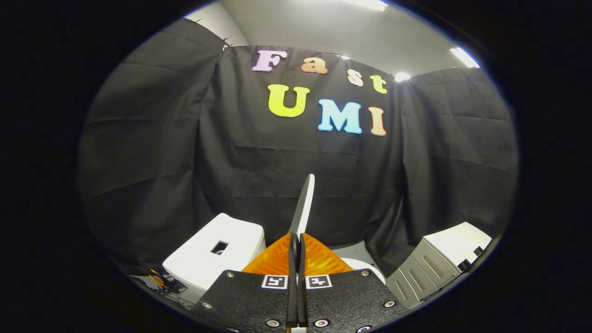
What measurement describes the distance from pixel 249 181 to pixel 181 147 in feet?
1.826

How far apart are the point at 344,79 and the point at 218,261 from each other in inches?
65.15

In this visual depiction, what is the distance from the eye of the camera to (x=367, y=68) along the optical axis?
114.2 cm

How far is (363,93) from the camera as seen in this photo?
116.0 cm

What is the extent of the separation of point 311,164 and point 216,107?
2.866ft

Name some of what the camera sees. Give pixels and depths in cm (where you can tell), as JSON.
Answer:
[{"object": "cistern", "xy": [217, 256], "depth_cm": 28.6}, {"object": "toilet lid", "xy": [302, 203]}]

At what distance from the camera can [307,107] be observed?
3.635ft

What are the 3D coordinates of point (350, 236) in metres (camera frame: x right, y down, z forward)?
(0.470, 0.667, 1.230)

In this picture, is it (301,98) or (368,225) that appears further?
(368,225)

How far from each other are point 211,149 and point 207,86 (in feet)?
1.927

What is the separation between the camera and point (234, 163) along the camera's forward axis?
39.36 inches

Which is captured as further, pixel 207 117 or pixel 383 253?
pixel 383 253

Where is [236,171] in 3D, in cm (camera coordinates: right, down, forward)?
(-44.5, -1.4, 100.9)

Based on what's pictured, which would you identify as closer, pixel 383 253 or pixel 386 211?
pixel 383 253

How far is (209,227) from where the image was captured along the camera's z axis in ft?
1.271

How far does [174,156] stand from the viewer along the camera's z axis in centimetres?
67.3

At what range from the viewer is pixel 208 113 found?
86.2 centimetres

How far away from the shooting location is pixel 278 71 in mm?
1011
